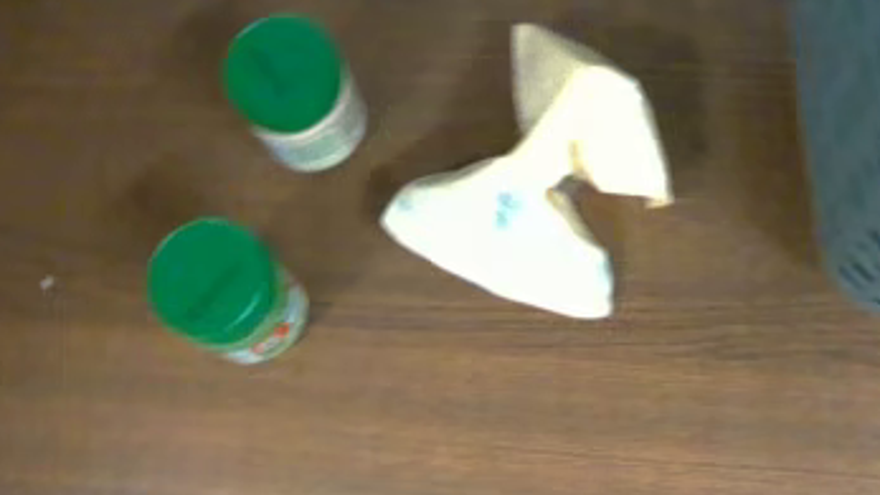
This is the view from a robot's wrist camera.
Is more or less of the green labelled bottle near (226, 295) found on the photo's left half than on its right half?
more
Splitting the image down the middle and listing items per half, on which half's list, left or right, does the green labelled bottle near (226, 295) not appear?
right
